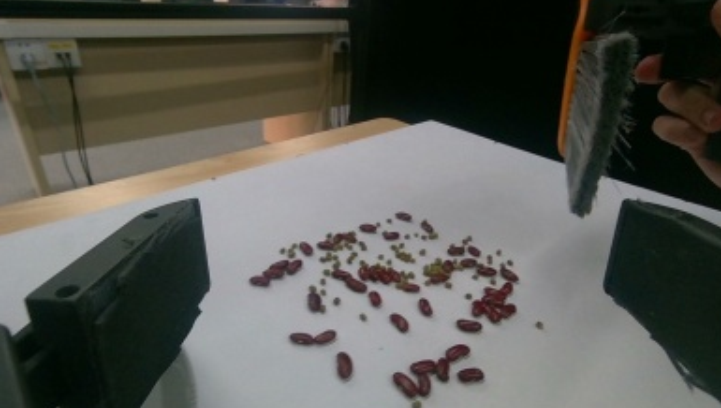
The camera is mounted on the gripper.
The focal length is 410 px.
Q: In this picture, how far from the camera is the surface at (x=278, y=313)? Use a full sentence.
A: Relative to the camera, the surface at (x=278, y=313) sits at a depth of 27.0 cm.
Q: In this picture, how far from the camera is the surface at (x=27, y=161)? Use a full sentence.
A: Relative to the camera, the surface at (x=27, y=161) sits at a depth of 127.0 cm.
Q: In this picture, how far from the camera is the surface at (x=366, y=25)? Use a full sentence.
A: Relative to the camera, the surface at (x=366, y=25) sits at a depth of 137.0 cm.
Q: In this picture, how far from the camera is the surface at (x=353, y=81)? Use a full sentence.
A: Relative to the camera, the surface at (x=353, y=81) sits at a depth of 152.6 cm.
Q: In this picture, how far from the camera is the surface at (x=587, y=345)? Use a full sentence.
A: Relative to the camera, the surface at (x=587, y=345) sits at a depth of 26.2 cm.
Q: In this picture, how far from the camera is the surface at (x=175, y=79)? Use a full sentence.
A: Relative to the camera, the surface at (x=175, y=79) sits at a depth of 138.9 cm.
